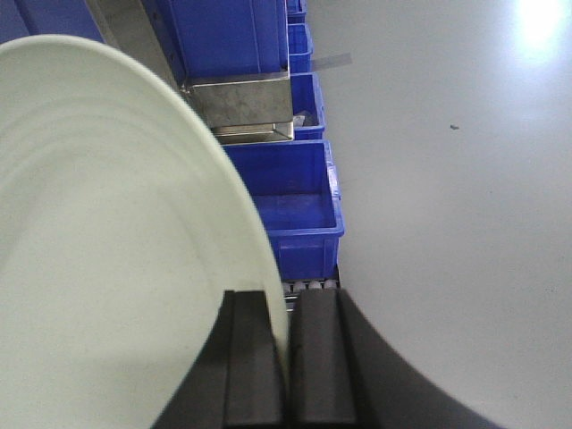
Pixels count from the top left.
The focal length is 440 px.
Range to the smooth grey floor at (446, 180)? 58.3in
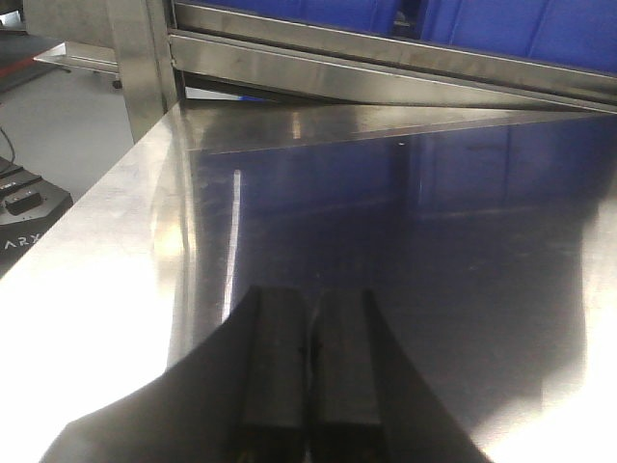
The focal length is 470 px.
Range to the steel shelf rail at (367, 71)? 22.9in
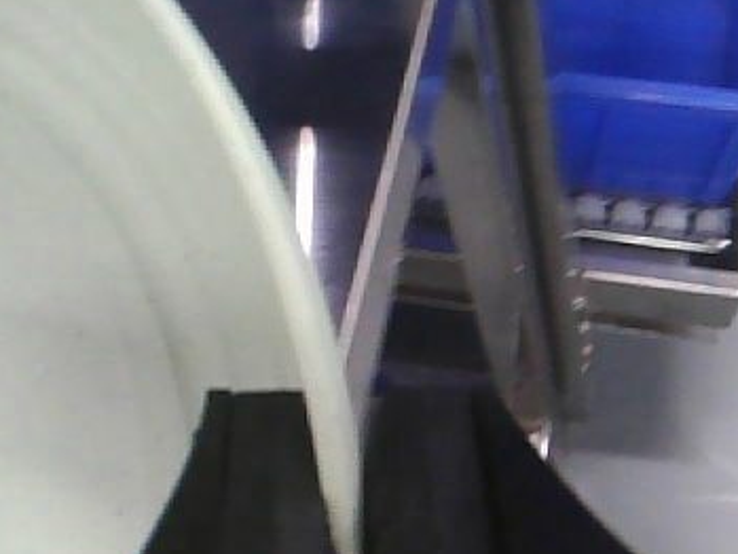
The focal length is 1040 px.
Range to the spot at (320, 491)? 3.8in
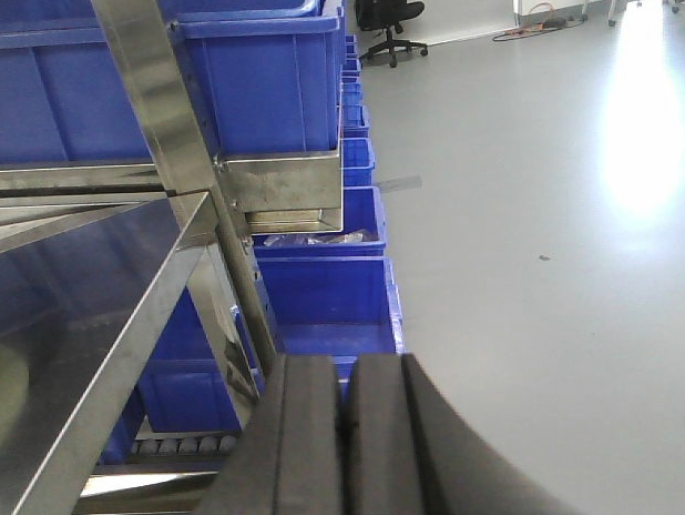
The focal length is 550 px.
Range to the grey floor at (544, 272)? 65.4in
